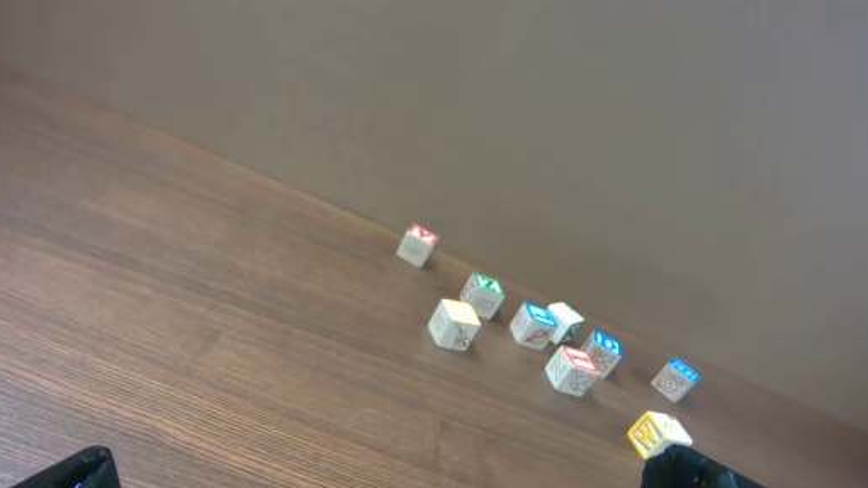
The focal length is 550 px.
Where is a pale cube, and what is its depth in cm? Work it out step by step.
Position in the image: (452, 323)
Edges: (443, 345), (464, 302)
Size in the image = √((464 - 443)² + (345 - 302)²) = 48 px
Actual size ≈ 4.1 cm
Depth = focal length × actual size / size in the image = 550 × 4.1 / 48 = 47.0 cm
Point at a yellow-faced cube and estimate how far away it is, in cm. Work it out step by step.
Position in the image: (656, 431)
Edges: (631, 440), (679, 425)
Size in the image = √((679 - 631)² + (440 - 425)²) = 50 px
Actual size ≈ 4.0 cm
Depth = focal length × actual size / size in the image = 550 × 4.0 / 50 = 44.0 cm
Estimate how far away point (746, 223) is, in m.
0.60
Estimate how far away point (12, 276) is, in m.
0.34
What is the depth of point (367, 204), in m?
0.63
